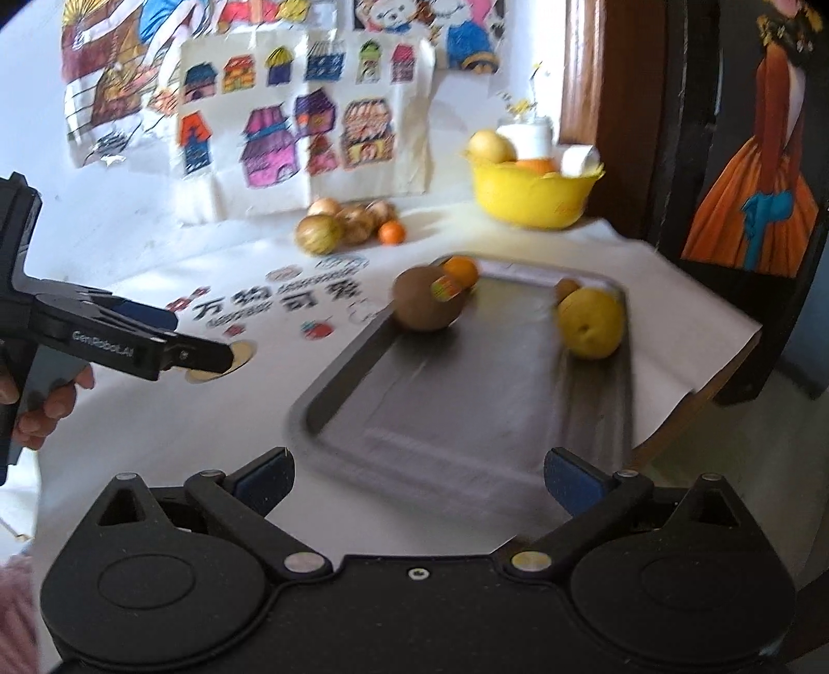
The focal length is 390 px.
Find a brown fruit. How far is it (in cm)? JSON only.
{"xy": [418, 291], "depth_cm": 30.0}
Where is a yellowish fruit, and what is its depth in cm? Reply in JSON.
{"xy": [591, 317], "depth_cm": 26.0}
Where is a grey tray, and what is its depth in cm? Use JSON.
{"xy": [450, 420], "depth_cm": 25.5}
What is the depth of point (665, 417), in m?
0.239
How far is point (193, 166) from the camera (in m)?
0.392
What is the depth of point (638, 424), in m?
0.237
